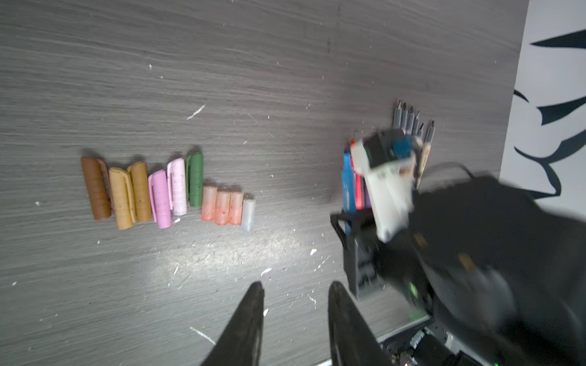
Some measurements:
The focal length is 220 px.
camera-to-point at (95, 41) minus camera-to-point at (526, 313)?
The extra depth of the point at (95, 41) over the point at (526, 313) is 10.7 cm.
camera-to-point at (243, 283) minus camera-to-point at (89, 100)?
The extra depth of the point at (243, 283) over the point at (89, 100) is 10.0 cm.
camera-to-point at (514, 147) minus camera-to-point at (358, 54)?
The extra depth of the point at (514, 147) over the point at (358, 54) is 23.7 cm.
how far the point at (358, 54) from the point at (514, 147)
Measured in 3D, the distance from the point at (358, 54) to the point at (514, 147) is 53.6 cm.
Say the depth of the point at (539, 183).
Judging by eye, the point at (539, 183) is 51.4 cm from the camera.
Can you measure the point at (89, 100) to the point at (243, 283)?
The distance from the point at (89, 100) to the point at (243, 283) is 25.8 cm.
